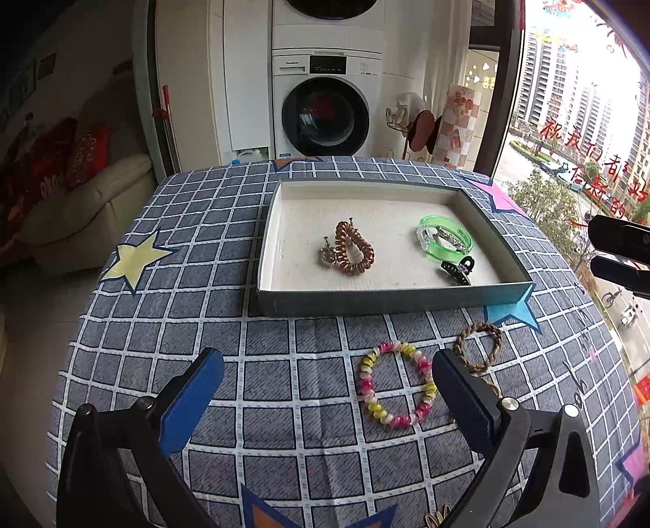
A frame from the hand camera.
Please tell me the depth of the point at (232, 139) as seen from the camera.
49.7 in
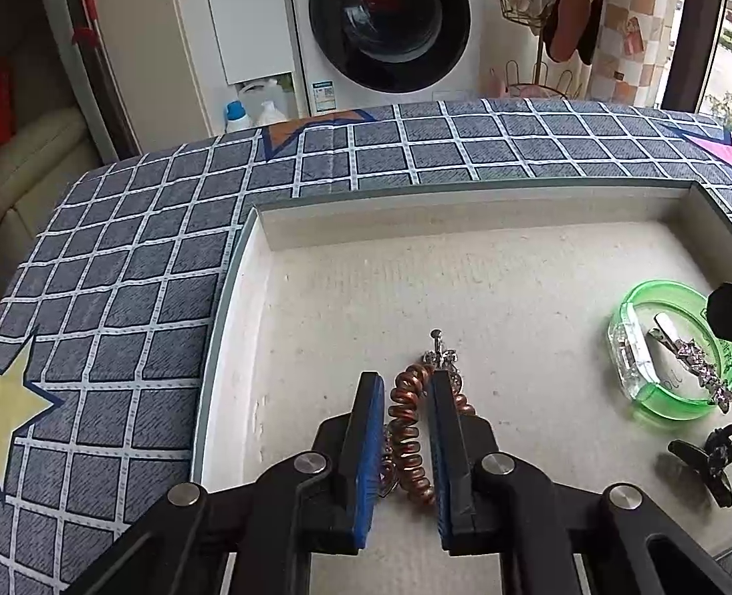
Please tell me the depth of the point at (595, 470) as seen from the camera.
5.6 in
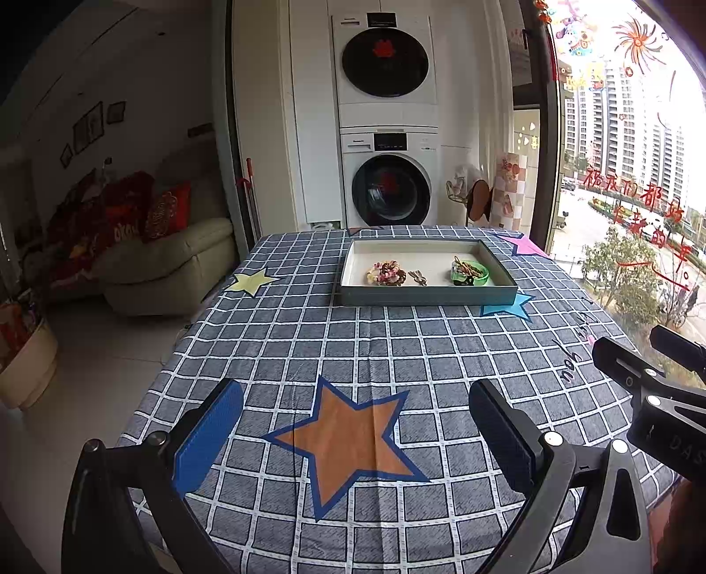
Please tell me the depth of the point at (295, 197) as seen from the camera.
56.3 in
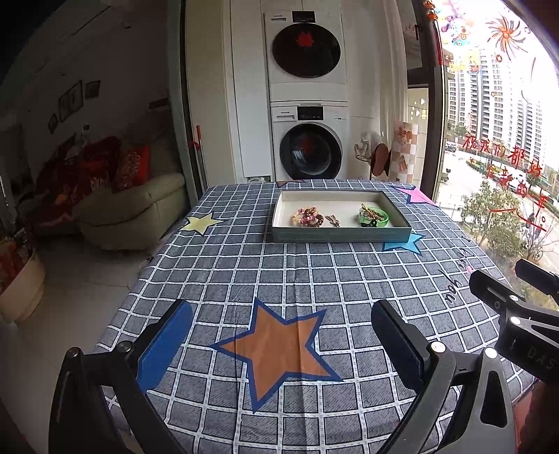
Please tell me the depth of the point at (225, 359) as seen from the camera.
9.1 in
